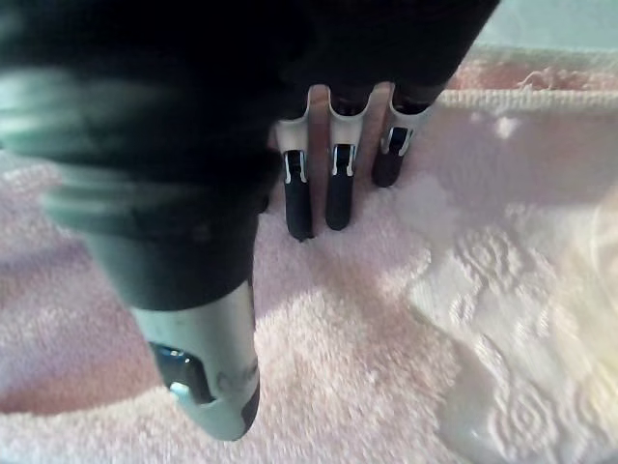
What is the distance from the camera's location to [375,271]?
0.160m

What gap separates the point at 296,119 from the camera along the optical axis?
0.128 metres

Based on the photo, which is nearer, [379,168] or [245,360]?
[245,360]

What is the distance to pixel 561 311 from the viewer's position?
160 mm

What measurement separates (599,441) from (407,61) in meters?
0.203

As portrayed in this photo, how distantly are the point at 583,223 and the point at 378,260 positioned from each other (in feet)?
0.409

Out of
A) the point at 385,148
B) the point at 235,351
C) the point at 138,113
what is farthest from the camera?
the point at 385,148

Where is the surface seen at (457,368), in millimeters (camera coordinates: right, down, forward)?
(80, 65, 149)

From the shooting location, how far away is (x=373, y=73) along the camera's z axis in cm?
6.3

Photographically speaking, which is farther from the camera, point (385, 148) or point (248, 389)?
point (385, 148)

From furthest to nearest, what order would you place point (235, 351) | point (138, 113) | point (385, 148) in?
point (385, 148)
point (235, 351)
point (138, 113)

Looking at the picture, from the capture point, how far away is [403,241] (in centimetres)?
16.5

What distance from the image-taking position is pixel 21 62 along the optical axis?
36 millimetres

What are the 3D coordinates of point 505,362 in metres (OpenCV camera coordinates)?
(0.108, 0.063, 0.153)

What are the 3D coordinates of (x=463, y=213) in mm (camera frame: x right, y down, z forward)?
(94, -17, 168)

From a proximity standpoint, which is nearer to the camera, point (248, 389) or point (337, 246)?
point (248, 389)

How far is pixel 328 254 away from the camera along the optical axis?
0.162 meters

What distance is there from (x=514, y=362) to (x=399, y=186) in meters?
0.112

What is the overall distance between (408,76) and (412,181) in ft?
0.371

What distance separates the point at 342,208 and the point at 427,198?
5.5 centimetres

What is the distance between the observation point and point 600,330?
157 mm

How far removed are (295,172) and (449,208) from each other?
3.69 inches

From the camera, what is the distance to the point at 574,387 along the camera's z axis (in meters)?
0.149
